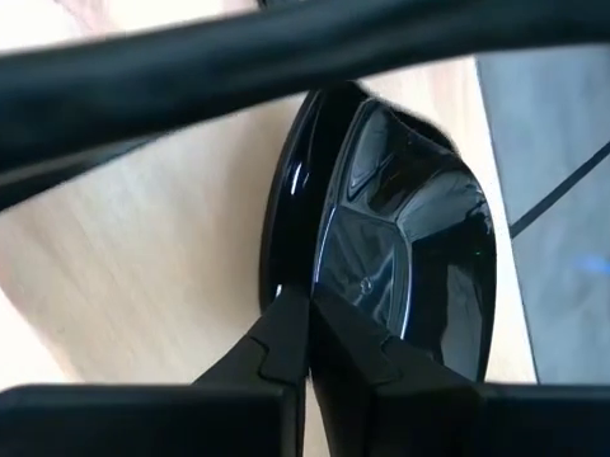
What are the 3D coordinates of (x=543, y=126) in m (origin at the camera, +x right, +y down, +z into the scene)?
(1.207, -0.521, 2.193)

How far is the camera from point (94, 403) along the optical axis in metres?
0.033

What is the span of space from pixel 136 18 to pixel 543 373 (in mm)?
2892

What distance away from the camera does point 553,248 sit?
94.45 inches

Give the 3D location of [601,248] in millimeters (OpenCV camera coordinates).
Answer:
(1854, 124, 2723)

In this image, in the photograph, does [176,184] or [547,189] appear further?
[547,189]

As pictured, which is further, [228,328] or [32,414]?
[228,328]

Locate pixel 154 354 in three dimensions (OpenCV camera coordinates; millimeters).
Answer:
(-103, 86, 271)

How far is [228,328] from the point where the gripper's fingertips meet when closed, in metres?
0.206

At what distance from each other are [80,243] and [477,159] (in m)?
0.222

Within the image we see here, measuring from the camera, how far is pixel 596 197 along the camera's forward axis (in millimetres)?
2606

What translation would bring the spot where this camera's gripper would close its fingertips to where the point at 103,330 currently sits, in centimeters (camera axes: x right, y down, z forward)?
(-12.9, 4.5, 14.1)

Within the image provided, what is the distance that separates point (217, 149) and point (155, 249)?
0.080 metres

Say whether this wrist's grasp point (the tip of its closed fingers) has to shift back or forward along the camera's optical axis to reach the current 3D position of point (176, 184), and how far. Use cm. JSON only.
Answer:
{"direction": "forward", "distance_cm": 15.6}

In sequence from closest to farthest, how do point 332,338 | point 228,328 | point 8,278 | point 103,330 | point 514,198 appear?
point 332,338, point 8,278, point 103,330, point 228,328, point 514,198

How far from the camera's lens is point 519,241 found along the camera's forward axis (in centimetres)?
219.4

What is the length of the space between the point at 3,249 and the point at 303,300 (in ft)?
0.681

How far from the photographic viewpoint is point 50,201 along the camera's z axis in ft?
0.740

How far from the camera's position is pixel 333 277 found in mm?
123

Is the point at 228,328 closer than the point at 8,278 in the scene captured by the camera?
No

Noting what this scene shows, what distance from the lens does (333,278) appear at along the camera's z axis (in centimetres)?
12.3

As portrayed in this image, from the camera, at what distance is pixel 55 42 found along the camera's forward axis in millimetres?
219

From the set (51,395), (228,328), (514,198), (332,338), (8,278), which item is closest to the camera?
(51,395)

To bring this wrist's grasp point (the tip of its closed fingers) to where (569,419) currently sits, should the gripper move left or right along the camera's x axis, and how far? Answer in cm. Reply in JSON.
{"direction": "right", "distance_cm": 2.2}

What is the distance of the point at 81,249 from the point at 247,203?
114 millimetres

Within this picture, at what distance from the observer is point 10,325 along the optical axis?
22.1 cm

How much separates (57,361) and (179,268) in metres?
0.092
